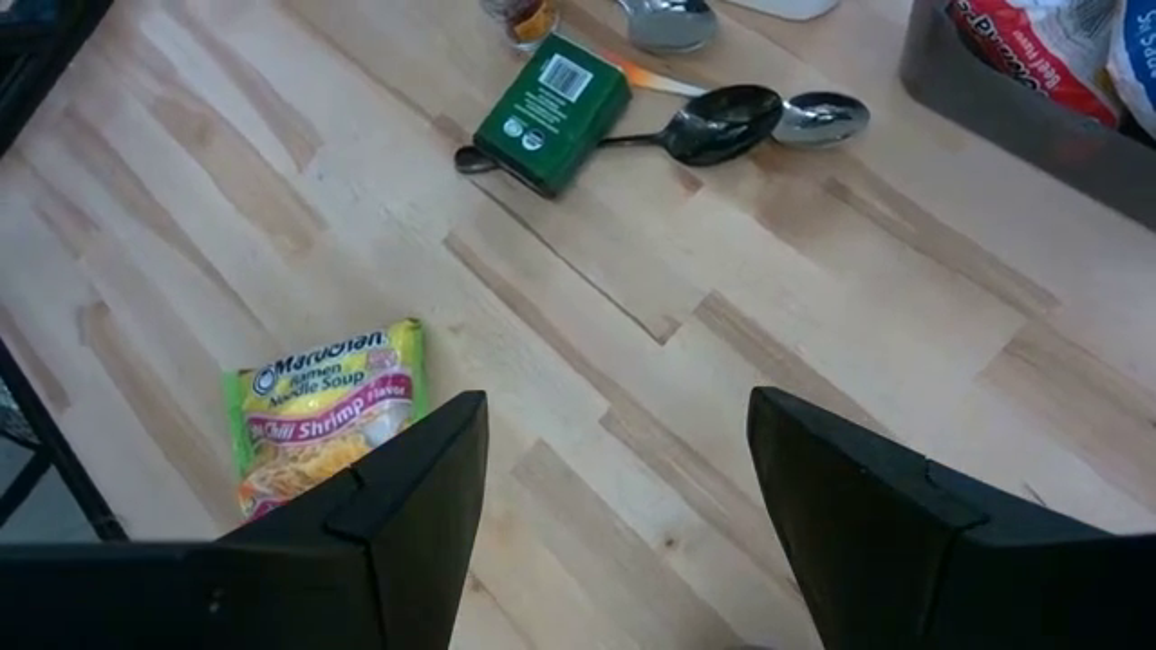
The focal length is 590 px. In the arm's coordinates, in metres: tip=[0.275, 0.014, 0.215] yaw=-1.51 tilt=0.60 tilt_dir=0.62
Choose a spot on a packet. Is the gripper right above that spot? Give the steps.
Packet: at (326, 414)
Going straight down, the gripper lands at: (737, 411)
Gap right in the picture ≈ -0.225 m
Gap up in the picture ≈ -0.001 m
Picture right, in the arm's axes = (cos(yaw), sin(yaw)) = (cos(-1.51), sin(-1.51)) = (0.061, -0.998)
Picture up, in the arm's axes = (-sin(yaw), cos(yaw)) = (0.998, 0.061)
Move = gap right * picture right + gap up * picture up = -0.225 * (0.061, -0.998) + (-0.001) * (0.998, 0.061) = (-0.015, 0.224) m
New position = tip + move = (0.275, 0.014) + (-0.015, 0.224) = (0.260, 0.238) m
Length of the move = sqrt((-0.015)^2 + 0.224^2) = 0.225 m
Lined up (within 0.02 m)? 0.225 >= 0.02, so no
